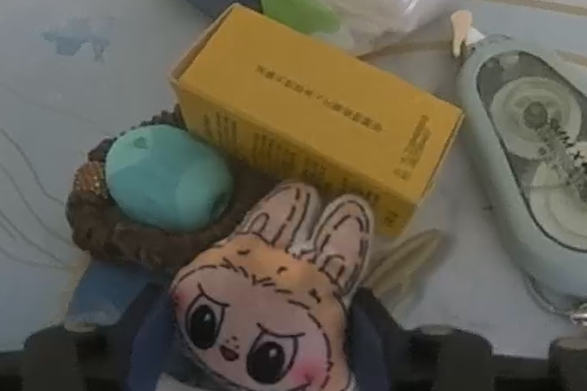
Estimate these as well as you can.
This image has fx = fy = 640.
(1) Sliding a ruler held flat across the picture from its bottom edge upward, which of the plush rabbit-face toy or the correction tape dispenser does the ruler reach first?
Solution: the plush rabbit-face toy
(2) To push the correction tape dispenser closer to the plush rabbit-face toy, which way in the camera image should the gripper shove it, left or right?
Solution: left
(3) If the photo were read like a map with north at the top, which of the plush rabbit-face toy or the correction tape dispenser would be further south?
Solution: the plush rabbit-face toy
(4) To tow the correction tape dispenser further from the centre of the photo, which side of it should the rope be tied to, left or right?
Solution: right
